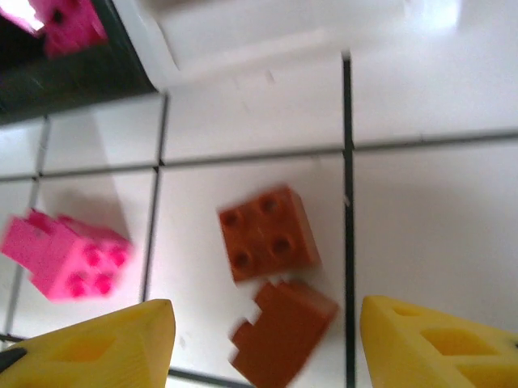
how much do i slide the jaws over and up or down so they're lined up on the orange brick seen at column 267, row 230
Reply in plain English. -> 0.1 centimeters to the right and 0.8 centimeters up.
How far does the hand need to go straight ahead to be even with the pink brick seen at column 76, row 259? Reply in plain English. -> Looks like 4.6 centimeters.
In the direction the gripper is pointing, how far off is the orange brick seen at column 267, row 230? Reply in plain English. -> About 3.4 centimeters along the axis.
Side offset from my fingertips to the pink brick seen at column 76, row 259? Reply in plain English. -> Roughly 8.3 centimeters to the left for the pink brick seen at column 76, row 259.
